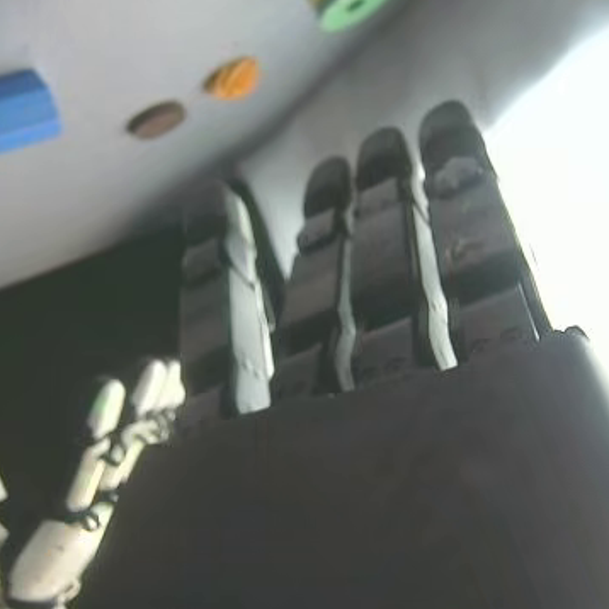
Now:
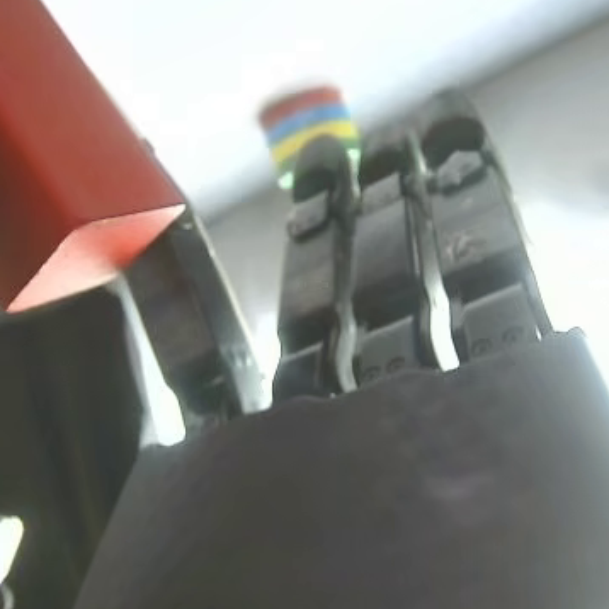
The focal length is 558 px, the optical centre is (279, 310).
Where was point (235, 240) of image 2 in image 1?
[333, 107]
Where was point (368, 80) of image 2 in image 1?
out of view
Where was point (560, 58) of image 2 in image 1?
out of view
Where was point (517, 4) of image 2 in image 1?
out of view
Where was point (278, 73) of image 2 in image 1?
out of view
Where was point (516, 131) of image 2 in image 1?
out of view
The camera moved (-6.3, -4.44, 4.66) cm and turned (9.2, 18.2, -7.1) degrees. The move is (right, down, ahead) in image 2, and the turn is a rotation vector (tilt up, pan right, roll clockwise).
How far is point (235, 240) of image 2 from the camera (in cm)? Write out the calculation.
Match in image 1: (333, 107)
Lens distortion: small
Without the rotation = (333, 107) rotated by (-9.2, -18.2, 7.1) degrees = (174, 199)
Parallax in x = 174 − 235 = -61 px
Pixels from centre = 174 − 279 = -105 px
Depth = (focal length × move right − pixels from centre × move ahead) / parallax = (558 × (-6.3) − (-105) × 4.66) / (-61) = (-3515.4 − (-489.3)) / (-61) = -3026.1 / (-61) = 49.6 cm
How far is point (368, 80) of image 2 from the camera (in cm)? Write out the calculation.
Match in image 1: out of view, so can't triangulate
Depth ≈ 27.7 cm
